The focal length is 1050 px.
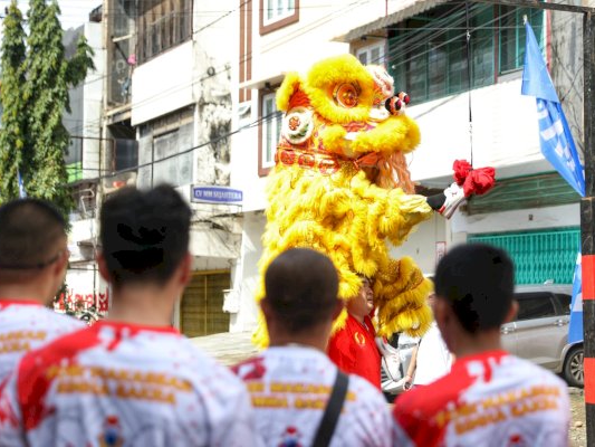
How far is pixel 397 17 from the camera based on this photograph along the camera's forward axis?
53.0 ft

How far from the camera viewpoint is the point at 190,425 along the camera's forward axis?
2.31 m

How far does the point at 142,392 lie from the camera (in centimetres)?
233

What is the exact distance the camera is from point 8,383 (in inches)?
99.8

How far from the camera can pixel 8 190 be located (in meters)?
20.5

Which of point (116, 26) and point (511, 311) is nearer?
point (511, 311)

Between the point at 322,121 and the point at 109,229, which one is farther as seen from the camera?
the point at 322,121

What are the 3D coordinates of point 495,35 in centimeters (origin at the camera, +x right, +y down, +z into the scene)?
(294, -280, 1563)

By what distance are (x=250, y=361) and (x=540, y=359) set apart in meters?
10.8

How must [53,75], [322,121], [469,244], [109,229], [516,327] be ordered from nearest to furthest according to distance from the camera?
[109,229] → [469,244] → [322,121] → [516,327] → [53,75]

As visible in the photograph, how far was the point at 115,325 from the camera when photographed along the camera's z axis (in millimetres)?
2453

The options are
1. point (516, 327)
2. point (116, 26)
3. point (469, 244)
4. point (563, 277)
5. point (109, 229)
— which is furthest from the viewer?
point (116, 26)

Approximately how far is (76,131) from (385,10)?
14.9 metres

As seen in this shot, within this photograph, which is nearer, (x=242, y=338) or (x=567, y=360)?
(x=567, y=360)

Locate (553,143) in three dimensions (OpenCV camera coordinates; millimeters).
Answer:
(1941, -606, 7982)

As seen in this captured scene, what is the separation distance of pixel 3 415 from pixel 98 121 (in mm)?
27600

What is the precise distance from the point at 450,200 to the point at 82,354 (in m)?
3.79

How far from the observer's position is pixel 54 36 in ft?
64.7

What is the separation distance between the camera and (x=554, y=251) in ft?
51.2

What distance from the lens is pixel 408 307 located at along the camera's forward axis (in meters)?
6.40

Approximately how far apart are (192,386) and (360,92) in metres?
4.32

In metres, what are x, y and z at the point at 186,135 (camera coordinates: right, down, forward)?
(-2.57, -2.04, 24.29)

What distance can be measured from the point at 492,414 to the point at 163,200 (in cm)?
99
